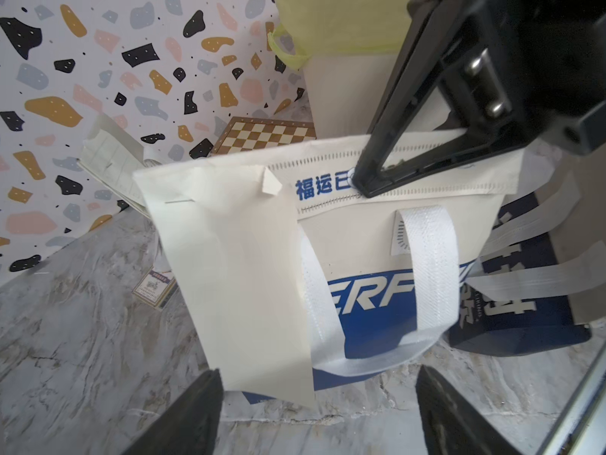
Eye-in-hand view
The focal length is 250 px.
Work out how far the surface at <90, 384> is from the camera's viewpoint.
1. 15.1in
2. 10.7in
1
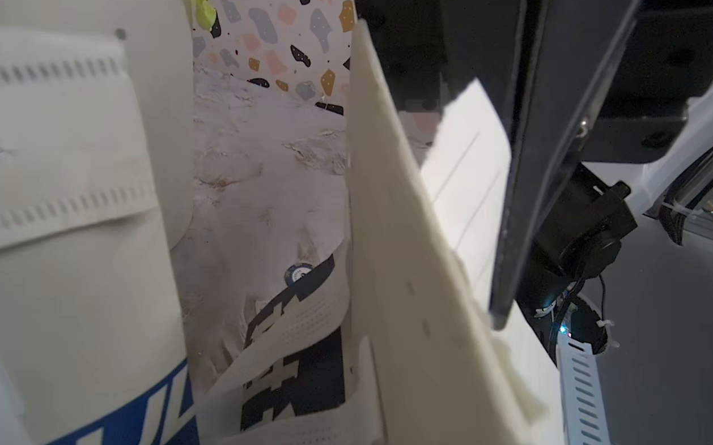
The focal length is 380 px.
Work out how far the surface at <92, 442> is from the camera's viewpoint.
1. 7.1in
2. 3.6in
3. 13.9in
2
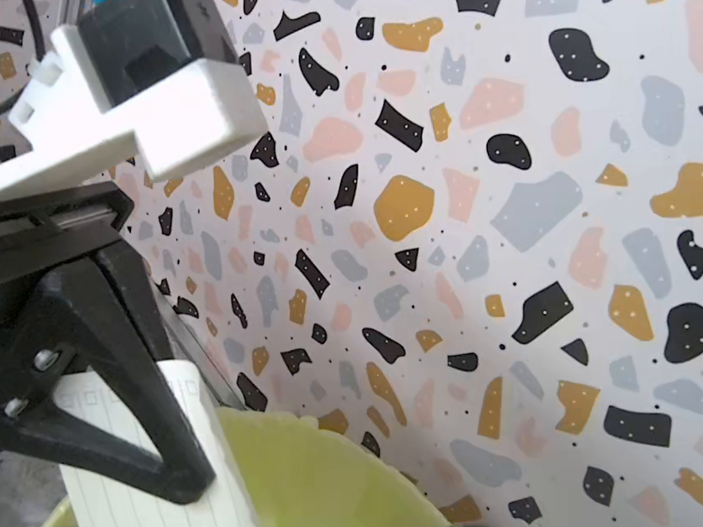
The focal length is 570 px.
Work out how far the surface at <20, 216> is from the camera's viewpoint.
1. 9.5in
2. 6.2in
2
